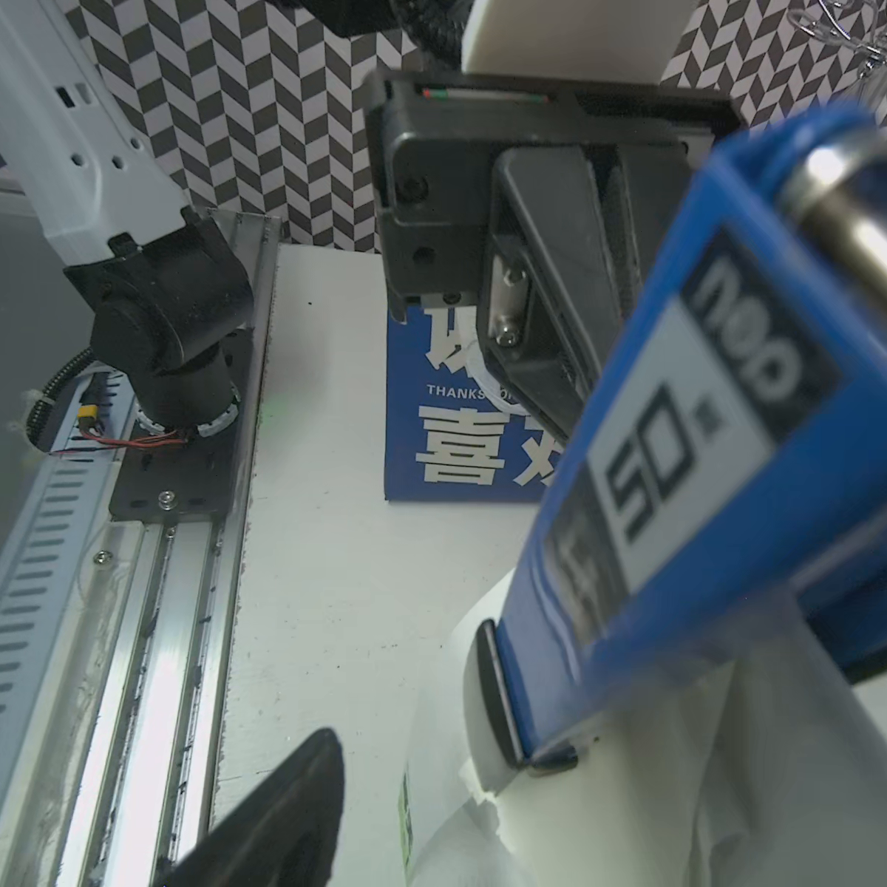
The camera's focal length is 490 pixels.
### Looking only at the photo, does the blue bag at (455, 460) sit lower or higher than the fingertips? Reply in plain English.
The blue bag at (455, 460) is higher in the photo.

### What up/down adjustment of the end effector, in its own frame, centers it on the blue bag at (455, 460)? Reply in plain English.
The up/down move of the end effector in its own frame that lines it up with the blue bag at (455, 460) is 3.6 inches down.

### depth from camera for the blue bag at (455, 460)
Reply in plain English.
The camera depth at the blue bag at (455, 460) is 15.6 inches.

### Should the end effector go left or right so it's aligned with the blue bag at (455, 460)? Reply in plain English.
Relative to the end effector, the blue bag at (455, 460) falls on the left.

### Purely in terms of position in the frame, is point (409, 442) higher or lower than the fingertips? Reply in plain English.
In the frame, point (409, 442) appears higher than the fingertips.

